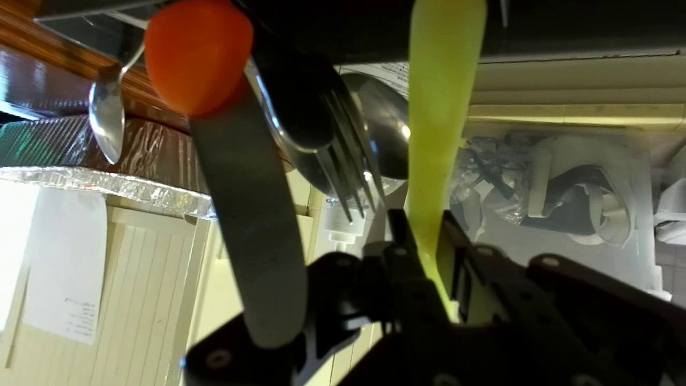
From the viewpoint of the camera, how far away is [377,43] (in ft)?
0.518

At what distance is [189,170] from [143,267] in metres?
1.910

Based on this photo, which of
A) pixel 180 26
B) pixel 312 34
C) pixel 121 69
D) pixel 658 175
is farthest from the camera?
pixel 658 175

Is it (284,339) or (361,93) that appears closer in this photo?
(284,339)

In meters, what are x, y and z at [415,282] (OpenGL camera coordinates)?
(0.018, -0.023, -0.103)

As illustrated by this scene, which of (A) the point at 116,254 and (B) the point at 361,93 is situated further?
(A) the point at 116,254

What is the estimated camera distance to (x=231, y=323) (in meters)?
0.095

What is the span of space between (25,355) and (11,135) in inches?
100.94

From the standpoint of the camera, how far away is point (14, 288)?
230.2 centimetres

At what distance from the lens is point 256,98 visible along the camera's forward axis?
129 mm

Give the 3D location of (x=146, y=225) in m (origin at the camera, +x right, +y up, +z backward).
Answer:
(-1.035, -0.162, -2.038)

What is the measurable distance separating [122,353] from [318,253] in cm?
173.1

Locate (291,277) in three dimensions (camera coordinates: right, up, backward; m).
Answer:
(-0.014, -0.021, -0.099)

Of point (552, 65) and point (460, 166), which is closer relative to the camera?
point (552, 65)

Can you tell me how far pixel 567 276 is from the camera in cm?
11.3

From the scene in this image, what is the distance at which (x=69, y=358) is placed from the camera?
2111mm

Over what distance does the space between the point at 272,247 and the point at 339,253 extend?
0.027m

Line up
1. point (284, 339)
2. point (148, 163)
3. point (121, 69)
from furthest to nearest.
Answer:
point (148, 163) → point (121, 69) → point (284, 339)

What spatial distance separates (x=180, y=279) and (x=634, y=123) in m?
1.886

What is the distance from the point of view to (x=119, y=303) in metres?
2.038

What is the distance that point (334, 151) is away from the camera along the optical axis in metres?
0.156

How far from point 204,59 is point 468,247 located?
0.349 ft

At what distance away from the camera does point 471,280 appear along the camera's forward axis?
119 mm
